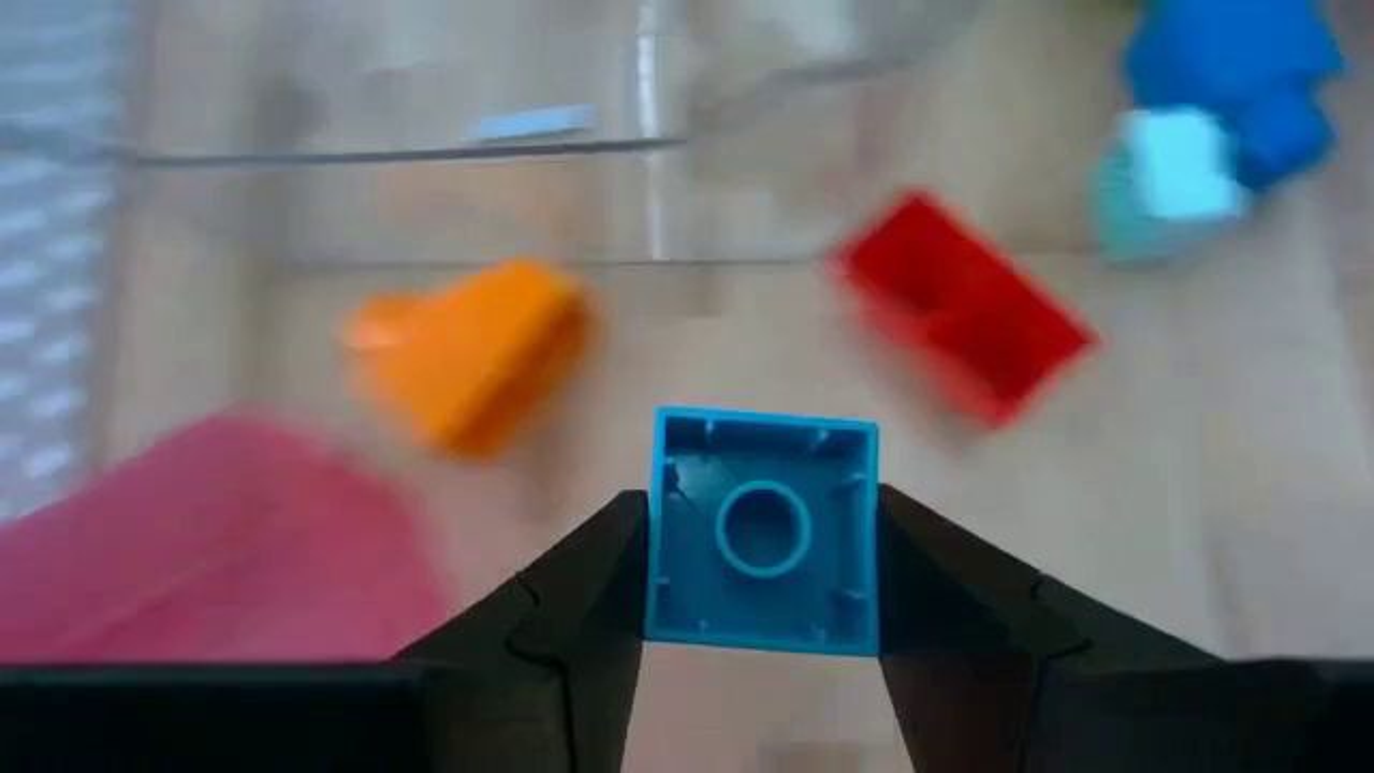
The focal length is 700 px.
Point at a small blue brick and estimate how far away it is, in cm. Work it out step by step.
Pixel: (763, 527)
Edges: (759, 648), (773, 414)
Span in the image = √((773 − 759)² + (648 − 414)²) = 234 px
Actual span ≈ 3.1 cm
Distance from the camera = focal length × actual span / span in the image = 700 × 3.1 / 234 = 9.3 cm
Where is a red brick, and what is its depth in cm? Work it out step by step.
Pixel: (962, 301)
Edges: (877, 221), (1037, 392)
Span in the image = √((1037 − 877)² + (392 − 221)²) = 234 px
Actual span ≈ 5.9 cm
Distance from the camera = focal length × actual span / span in the image = 700 × 5.9 / 234 = 17.6 cm
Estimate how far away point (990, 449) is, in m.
0.202
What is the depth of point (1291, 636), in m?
0.180
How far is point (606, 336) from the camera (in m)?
0.228
